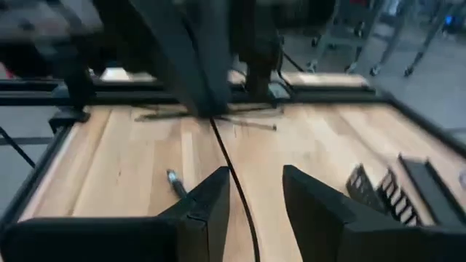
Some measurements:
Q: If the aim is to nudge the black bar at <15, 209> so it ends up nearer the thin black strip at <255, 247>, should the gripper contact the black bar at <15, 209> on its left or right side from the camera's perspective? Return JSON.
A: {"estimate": "left"}
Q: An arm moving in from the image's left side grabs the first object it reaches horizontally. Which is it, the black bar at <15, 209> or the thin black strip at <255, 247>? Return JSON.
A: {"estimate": "the black bar"}
